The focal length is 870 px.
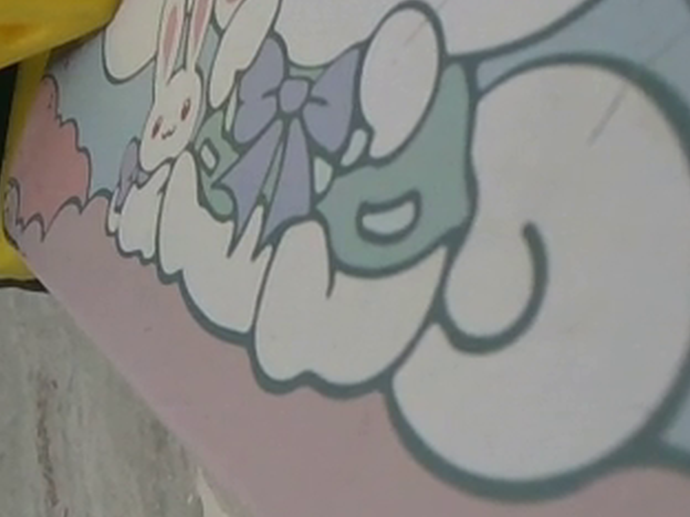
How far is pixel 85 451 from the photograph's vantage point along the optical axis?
292mm

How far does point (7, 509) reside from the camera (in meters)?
0.340

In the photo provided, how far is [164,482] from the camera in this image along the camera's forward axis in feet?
0.776

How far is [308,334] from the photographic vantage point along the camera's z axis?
2.53 inches

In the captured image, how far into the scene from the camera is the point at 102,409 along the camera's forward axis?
28.9 cm

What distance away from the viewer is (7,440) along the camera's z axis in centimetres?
36.4
